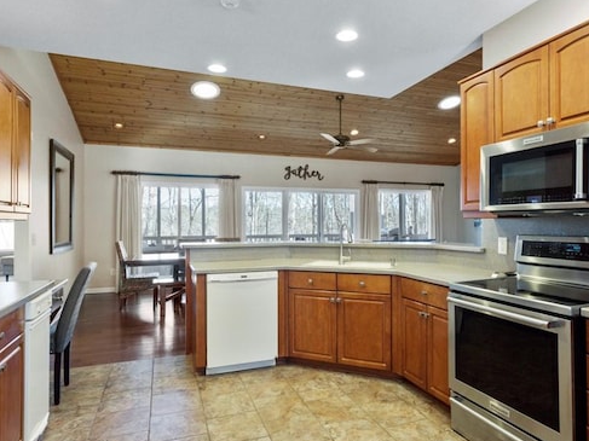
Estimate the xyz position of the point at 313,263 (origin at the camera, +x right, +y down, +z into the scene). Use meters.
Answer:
(0.18, 0.39, 3.46)

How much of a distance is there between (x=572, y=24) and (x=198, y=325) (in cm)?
324

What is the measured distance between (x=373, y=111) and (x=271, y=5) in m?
4.46

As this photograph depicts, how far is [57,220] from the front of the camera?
17.7 ft

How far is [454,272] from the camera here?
281 cm

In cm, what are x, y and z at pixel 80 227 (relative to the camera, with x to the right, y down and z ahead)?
(-358, 13, 670)

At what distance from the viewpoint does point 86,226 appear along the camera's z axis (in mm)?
6898

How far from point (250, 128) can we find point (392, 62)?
3973 mm

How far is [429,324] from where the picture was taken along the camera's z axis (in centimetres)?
258

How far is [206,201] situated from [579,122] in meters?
6.60

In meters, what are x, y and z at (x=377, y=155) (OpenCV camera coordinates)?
(1.80, -1.39, 8.40)

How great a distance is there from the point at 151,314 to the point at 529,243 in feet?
15.2

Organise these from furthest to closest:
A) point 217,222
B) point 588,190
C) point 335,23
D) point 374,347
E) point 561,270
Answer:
point 217,222
point 374,347
point 335,23
point 561,270
point 588,190

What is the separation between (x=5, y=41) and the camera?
2944mm

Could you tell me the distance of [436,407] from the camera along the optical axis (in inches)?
101

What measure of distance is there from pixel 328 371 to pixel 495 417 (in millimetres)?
1501

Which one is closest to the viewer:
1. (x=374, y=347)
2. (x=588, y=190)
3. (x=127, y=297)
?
(x=588, y=190)

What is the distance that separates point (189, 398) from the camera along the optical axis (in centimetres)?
280

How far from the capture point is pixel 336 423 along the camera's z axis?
2393 millimetres

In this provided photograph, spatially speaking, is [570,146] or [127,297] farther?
[127,297]

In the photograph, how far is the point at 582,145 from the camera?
1.80 m

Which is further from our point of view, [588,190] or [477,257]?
[477,257]

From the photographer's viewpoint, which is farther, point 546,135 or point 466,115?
point 466,115
